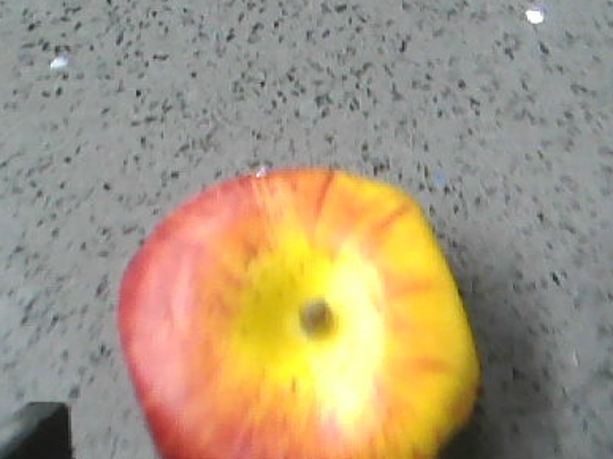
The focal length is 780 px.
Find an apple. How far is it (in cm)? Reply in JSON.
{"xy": [300, 356], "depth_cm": 13.9}
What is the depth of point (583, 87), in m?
0.228
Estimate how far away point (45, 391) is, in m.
0.193
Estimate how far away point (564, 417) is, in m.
0.202
